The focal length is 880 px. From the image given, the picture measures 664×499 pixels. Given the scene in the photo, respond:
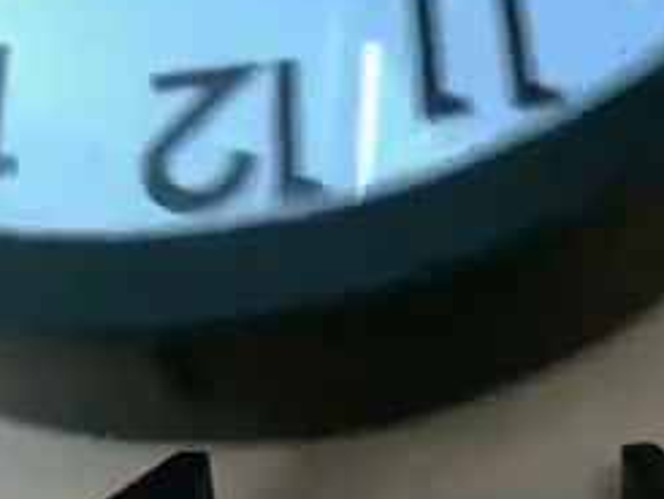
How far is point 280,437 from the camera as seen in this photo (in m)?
0.107

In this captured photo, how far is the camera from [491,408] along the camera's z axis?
107mm

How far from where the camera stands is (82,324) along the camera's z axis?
8.7cm

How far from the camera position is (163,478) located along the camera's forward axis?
0.302 feet
